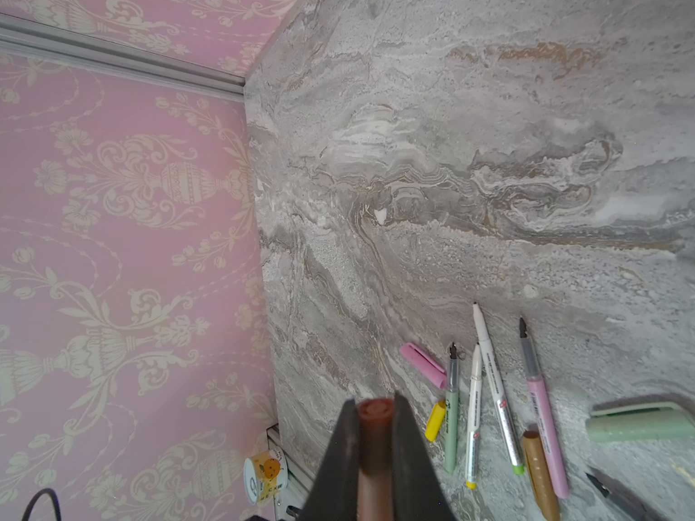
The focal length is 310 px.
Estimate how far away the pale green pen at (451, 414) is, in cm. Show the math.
True size ~ 12.3 cm
Edges: (451, 473), (452, 343)
Size in the image = sqrt((452 - 451)**2 + (473 - 343)**2) = 130 px
Depth = focal length * true size / size in the image = 310 * 12.3 / 130 = 29.3 cm
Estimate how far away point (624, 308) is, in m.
0.20
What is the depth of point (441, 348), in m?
0.31
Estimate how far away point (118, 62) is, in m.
0.56
